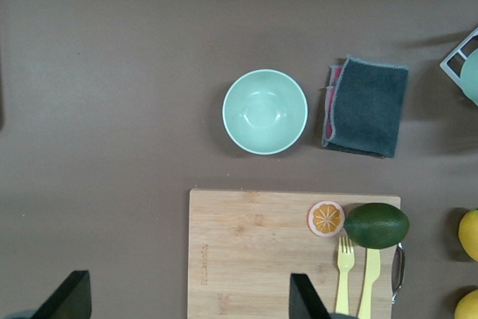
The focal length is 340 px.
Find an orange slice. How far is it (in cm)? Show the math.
Position in the image: (327, 217)
Edge pixels: (308, 218), (344, 218)
Apparent span = 344 − 308 = 36 px
Real span ≈ 5.6 cm
Depth = focal length × real span / apparent span = 340 × 5.6 / 36 = 52.9 cm
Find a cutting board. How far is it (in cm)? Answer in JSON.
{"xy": [252, 239], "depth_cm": 53.4}
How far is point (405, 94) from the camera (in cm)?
52.1
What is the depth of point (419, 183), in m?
0.53
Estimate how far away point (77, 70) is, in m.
0.54
